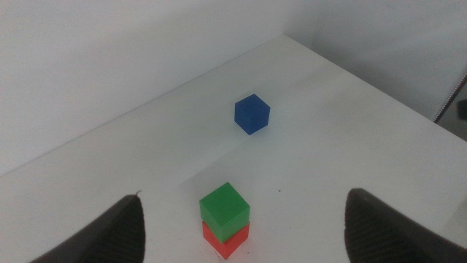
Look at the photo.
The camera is 503 mm above the table.
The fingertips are 394 mm off the table.
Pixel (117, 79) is 87 mm above the table.
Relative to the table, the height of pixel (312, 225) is 0 mm.
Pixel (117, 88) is 67 mm above the table.
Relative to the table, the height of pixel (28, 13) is 258 mm.
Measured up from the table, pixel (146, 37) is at 146 mm.
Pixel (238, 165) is 0 mm above the table.
